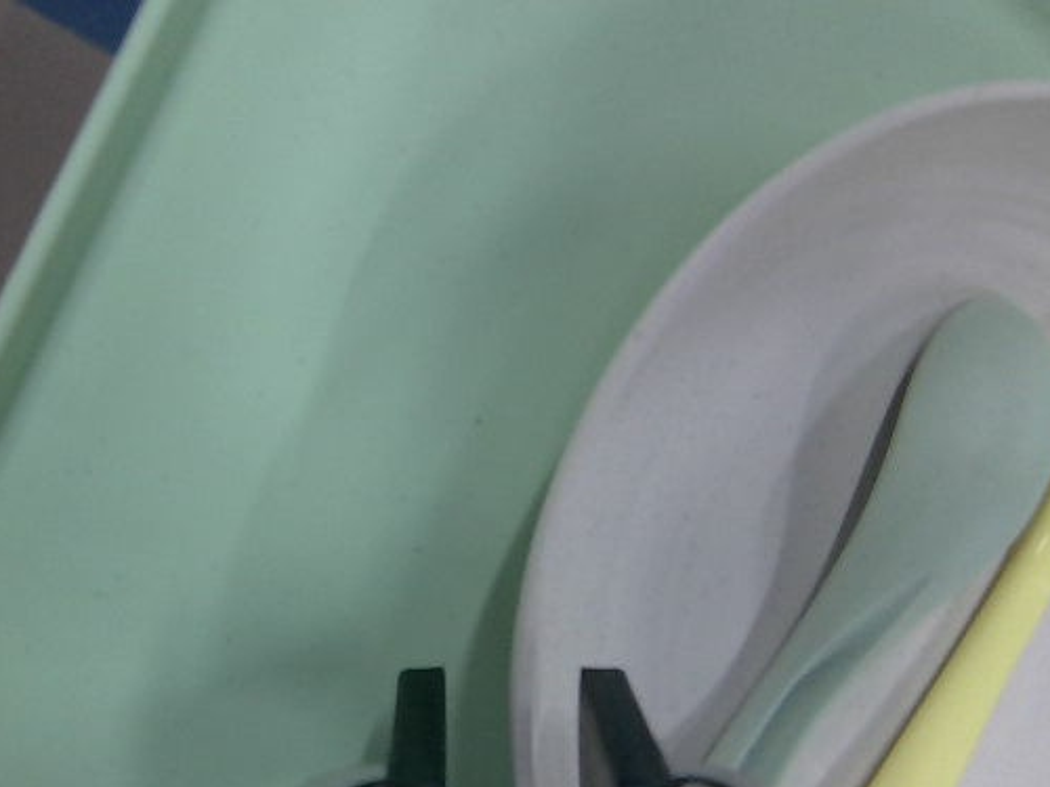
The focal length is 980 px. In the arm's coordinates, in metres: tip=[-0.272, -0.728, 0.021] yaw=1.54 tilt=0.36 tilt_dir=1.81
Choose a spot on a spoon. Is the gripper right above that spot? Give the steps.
Spoon: at (977, 435)
Where the gripper would land: (516, 738)
Offset right in the image ≈ 0.082 m
Offset up in the image ≈ 0.048 m
Image right, in the arm's axes = (cos(yaw), sin(yaw)) = (cos(1.54), sin(1.54)) = (0.031, 1.000)
Image up, in the arm's axes = (-sin(yaw), cos(yaw)) = (-1.000, 0.031)
Move = offset right × image right + offset up × image up = 0.082 × (0.031, 1.000) + 0.048 × (-1.000, 0.031) = (-0.045, 0.083) m
Target = tip + move = (-0.272, -0.728) + (-0.045, 0.083) = (-0.317, -0.645) m
Length of the move = √((-0.045)² + 0.083²) = 0.094 m
Lined up (within 0.02 m)? 0.094 ≥ 0.02, so no
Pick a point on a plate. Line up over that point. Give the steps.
Plate: at (702, 492)
Where the gripper would land: (516, 738)
Offset right in the image ≈ 0.035 m
Offset up in the image ≈ 0.038 m
Image right, in the arm's axes = (cos(yaw), sin(yaw)) = (cos(1.54), sin(1.54)) = (0.031, 1.000)
Image up, in the arm's axes = (-sin(yaw), cos(yaw)) = (-1.000, 0.031)
Move = offset right × image right + offset up × image up = 0.035 × (0.031, 1.000) + 0.038 × (-1.000, 0.031) = (-0.037, 0.036) m
Target = tip + move = (-0.272, -0.728) + (-0.037, 0.036) = (-0.309, -0.692) m
Length of the move = √((-0.037)² + 0.036²) = 0.052 m
Lined up before moving (within 0.02 m)? 0.052 ≥ 0.02, so no
